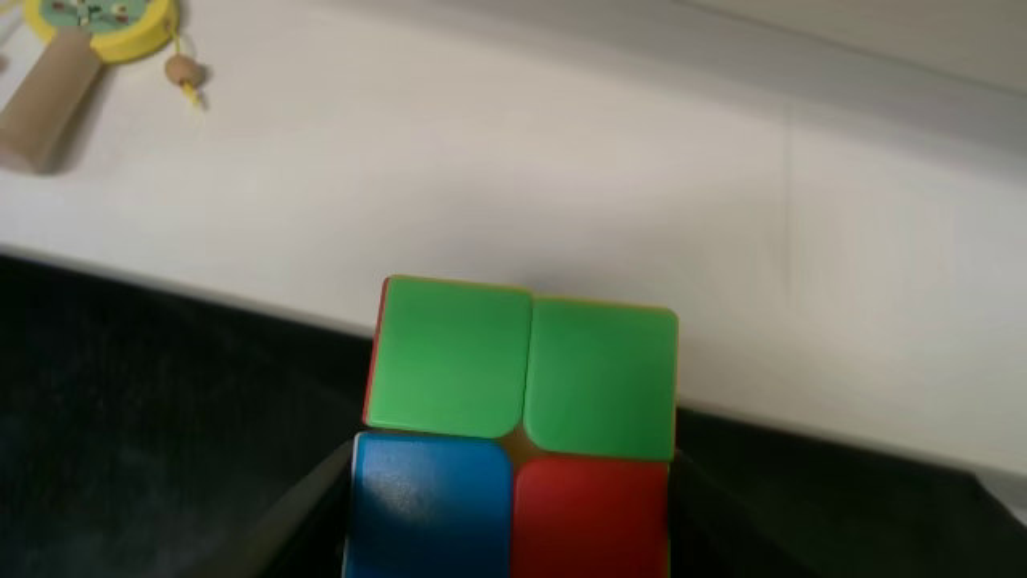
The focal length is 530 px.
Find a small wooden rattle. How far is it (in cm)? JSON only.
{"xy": [98, 32], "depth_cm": 19.9}
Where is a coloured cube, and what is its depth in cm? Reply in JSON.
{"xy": [604, 344], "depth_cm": 9.2}
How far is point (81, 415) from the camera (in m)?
0.239
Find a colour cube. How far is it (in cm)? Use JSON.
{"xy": [511, 463], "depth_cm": 8.8}
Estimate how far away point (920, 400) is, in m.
0.203
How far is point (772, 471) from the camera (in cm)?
27.2
